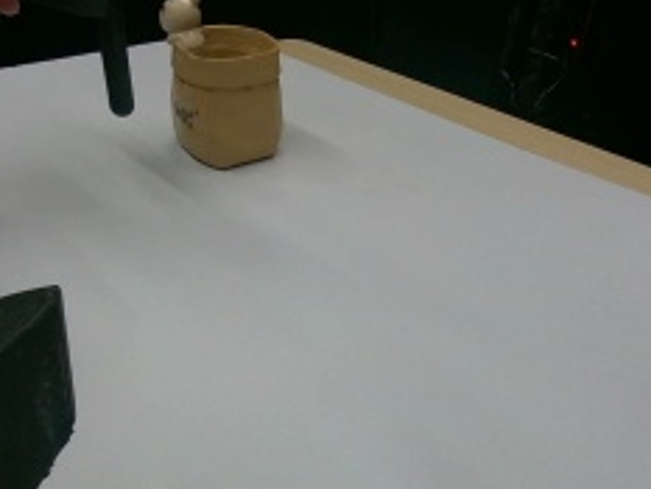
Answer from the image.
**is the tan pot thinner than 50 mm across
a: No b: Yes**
a: No

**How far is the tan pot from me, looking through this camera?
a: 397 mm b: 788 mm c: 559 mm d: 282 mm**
a: 397 mm

